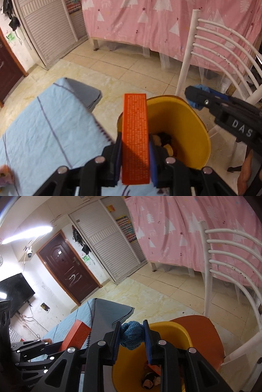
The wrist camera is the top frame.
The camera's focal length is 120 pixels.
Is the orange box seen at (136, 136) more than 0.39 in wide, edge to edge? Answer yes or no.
Yes

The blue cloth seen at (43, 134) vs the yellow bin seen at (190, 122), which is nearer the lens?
blue cloth

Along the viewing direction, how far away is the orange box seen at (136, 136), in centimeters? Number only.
10.7

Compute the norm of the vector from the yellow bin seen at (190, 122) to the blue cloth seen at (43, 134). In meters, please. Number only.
0.361

